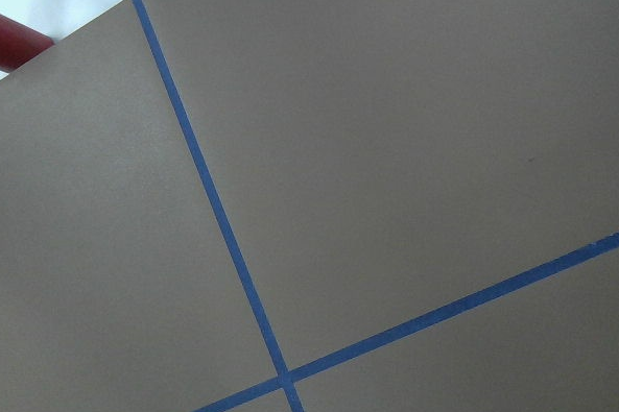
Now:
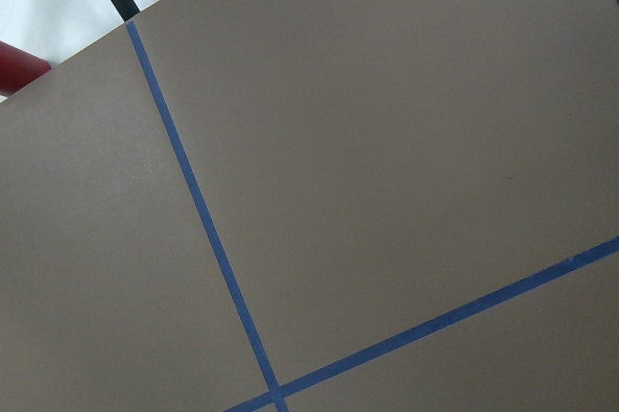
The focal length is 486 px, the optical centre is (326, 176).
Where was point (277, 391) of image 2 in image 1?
[286, 376]
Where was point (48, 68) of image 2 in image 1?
[51, 43]
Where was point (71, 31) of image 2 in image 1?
[75, 7]
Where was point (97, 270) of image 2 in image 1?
[102, 251]
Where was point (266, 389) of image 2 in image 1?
[275, 374]
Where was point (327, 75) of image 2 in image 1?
[341, 51]
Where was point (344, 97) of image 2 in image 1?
[359, 74]
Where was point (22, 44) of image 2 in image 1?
[24, 18]
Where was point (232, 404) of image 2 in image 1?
[240, 388]
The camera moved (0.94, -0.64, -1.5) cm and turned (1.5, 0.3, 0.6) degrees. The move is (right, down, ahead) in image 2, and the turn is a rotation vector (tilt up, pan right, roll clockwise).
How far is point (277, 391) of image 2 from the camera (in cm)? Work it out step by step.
Match in image 1: (286, 376)
Lens distortion: small
Without the rotation = (286, 376) rotated by (-1.5, -0.3, -0.6) degrees = (285, 392)
Shift in x = 285 - 277 = 8 px, too small to triangulate
Estimated depth ~ 42.2 cm
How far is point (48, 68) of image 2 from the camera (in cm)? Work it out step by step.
Match in image 1: (51, 43)
Lens distortion: small
Without the rotation = (51, 43) rotated by (-1.5, -0.3, -0.6) degrees = (48, 59)
Shift in y = 59 - 68 = -9 px, too small to triangulate
Estimated depth ~ 64.1 cm
